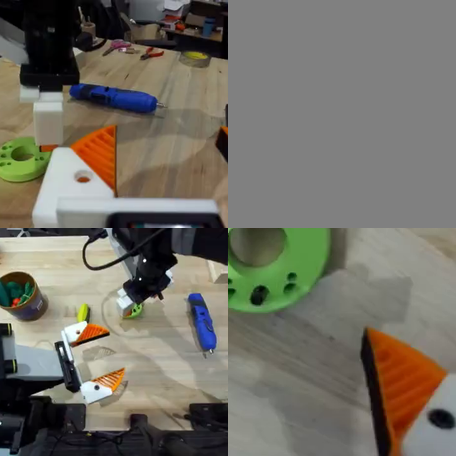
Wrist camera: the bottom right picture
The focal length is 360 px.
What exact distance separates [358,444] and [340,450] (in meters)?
0.017

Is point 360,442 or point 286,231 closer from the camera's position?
point 286,231

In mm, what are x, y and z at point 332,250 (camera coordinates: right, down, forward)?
(-7, -61, 238)

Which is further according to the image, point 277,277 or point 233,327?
point 233,327

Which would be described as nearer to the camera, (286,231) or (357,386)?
(286,231)

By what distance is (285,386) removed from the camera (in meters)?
0.289

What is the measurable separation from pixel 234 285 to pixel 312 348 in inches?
3.38

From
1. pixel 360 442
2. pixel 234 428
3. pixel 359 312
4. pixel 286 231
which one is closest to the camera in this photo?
pixel 286 231

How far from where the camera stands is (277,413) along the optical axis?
30.1cm

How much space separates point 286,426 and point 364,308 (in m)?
0.125

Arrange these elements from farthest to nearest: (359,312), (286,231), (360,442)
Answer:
(360,442), (359,312), (286,231)

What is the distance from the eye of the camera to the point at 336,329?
0.272m

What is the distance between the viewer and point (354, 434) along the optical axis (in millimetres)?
335

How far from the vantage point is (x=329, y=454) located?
34.2cm

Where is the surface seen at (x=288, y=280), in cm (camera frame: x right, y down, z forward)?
(-3.3, -3.8, 22.1)

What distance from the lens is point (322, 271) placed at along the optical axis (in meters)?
0.244

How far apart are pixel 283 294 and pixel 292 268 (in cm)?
1.8

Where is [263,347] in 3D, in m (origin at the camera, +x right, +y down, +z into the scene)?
(-0.058, 0.004, 0.264)

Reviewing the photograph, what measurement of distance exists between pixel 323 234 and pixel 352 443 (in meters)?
0.203

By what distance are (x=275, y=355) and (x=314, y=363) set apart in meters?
0.031

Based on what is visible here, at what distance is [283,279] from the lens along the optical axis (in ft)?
0.718

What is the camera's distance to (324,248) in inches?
8.48

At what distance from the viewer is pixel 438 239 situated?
0.832 ft
